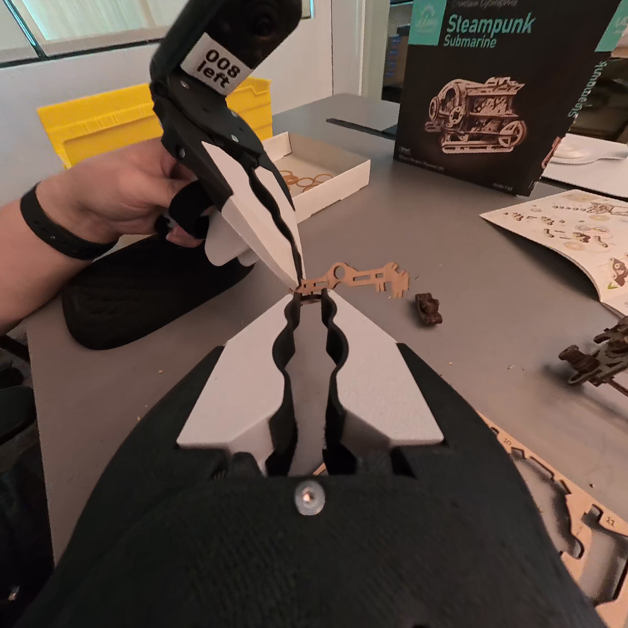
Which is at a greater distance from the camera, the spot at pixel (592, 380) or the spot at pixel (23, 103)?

Measured from the camera, the farther of the spot at pixel (592, 380) and the spot at pixel (23, 103) is the spot at pixel (23, 103).

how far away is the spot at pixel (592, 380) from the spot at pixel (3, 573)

The vector from the spot at pixel (3, 573) to the spot at pixel (592, 380) has a length of 49.5 cm.

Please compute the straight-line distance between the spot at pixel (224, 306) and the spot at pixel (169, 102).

From the spot at pixel (224, 306) to the spot at pixel (169, 102) it is 15.3 cm.

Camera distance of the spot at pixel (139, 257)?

Measured from the camera, the spot at pixel (139, 257) is 28.0 cm away.

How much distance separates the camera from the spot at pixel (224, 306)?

The spot at pixel (224, 306) lies at roughly 25.3 cm from the camera.

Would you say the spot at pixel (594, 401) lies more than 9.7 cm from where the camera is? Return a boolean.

True

